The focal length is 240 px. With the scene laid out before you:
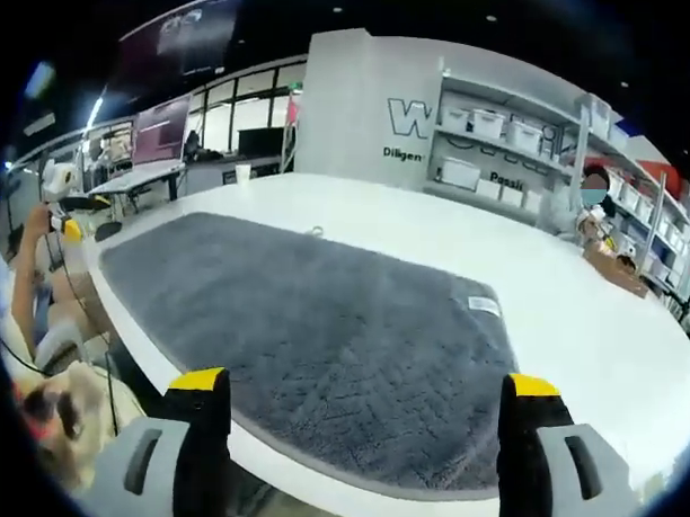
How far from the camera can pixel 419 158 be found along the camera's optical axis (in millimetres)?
2525

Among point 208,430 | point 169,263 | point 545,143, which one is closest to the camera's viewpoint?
point 208,430

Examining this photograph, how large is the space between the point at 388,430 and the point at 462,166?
2.446 m

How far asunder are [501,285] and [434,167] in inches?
91.72

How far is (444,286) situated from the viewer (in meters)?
0.335

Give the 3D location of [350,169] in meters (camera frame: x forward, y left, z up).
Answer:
(2.831, -0.055, 1.108)

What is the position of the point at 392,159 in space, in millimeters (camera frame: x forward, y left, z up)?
(2652, -561, 1194)

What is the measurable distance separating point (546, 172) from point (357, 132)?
7.700 feet

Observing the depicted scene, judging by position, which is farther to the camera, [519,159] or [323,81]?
[323,81]

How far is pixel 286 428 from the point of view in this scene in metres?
0.140

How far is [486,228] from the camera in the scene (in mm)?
713

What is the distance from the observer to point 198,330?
212 mm

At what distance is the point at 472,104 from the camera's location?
1.965 metres

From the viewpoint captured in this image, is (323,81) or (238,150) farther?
(238,150)

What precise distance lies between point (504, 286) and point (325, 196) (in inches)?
24.86

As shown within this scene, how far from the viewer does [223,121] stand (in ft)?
12.657

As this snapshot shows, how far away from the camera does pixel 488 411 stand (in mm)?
150

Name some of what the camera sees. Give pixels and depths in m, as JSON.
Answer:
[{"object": "white label", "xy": [483, 304], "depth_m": 0.299}]
